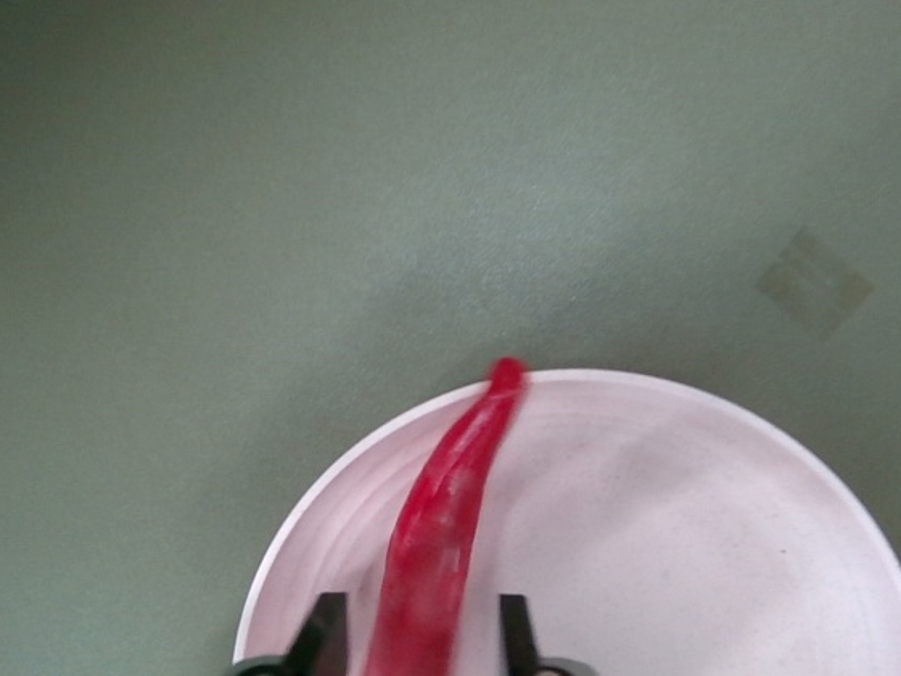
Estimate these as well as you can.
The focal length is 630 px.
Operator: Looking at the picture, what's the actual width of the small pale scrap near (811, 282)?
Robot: Around 27 mm across.
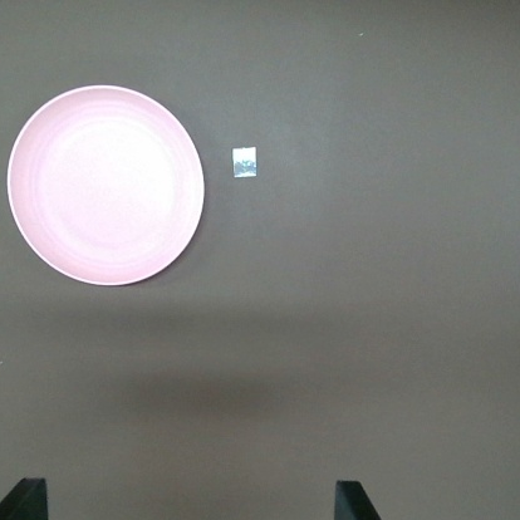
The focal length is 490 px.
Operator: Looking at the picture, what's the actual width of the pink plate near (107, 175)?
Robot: Around 195 mm across.
